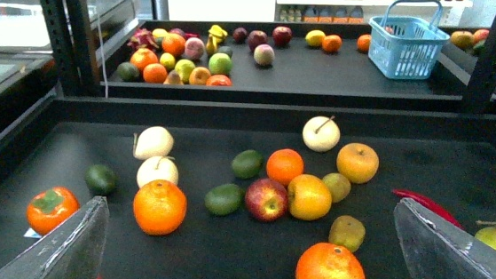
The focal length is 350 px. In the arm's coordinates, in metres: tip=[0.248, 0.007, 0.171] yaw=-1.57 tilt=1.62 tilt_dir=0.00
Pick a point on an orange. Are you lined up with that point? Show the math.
Orange: at (331, 277)
Spot straight below the gripper: below the image
Error right in the image ≈ 0.131 m
Error up in the image ≈ 0.251 m
Image right, in the arm's axes = (cos(yaw), sin(yaw)) = (cos(-1.57), sin(-1.57)) = (0.001, -1.000)
Image up, in the arm's axes = (-sin(yaw), cos(yaw)) = (1.000, 0.001)
Move = error right · image right + error up · image up = 0.131 · (0.001, -1.000) + 0.251 · (1.000, 0.001) = (0.251, -0.131) m
Goal = tip + move = (0.248, 0.007) + (0.251, -0.131) = (0.499, -0.124) m
Distance to move = √(0.251² + (-0.131)²) = 0.283 m
Lined up (within 0.02 m)? 0.283 ≥ 0.02, so no
